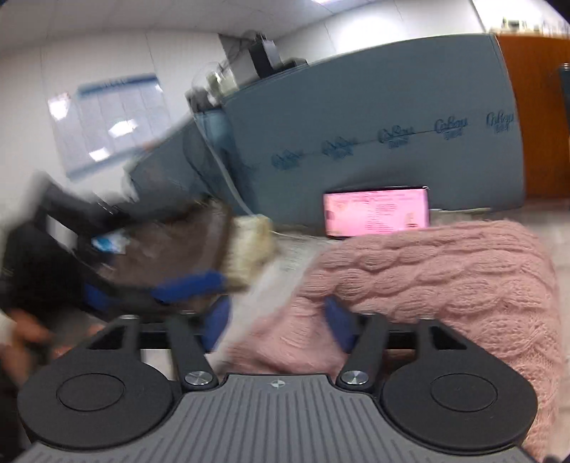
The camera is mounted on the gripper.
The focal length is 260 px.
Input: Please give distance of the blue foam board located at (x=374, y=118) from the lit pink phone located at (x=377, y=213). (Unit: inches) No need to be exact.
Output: about 6 in
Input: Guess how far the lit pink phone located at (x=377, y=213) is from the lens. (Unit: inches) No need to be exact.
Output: about 15 in
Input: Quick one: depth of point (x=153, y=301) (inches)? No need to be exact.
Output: about 8 in
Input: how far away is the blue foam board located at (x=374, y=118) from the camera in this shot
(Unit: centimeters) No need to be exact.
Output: about 35 cm
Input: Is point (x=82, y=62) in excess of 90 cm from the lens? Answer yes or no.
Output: yes
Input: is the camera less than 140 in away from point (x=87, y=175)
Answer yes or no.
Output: yes
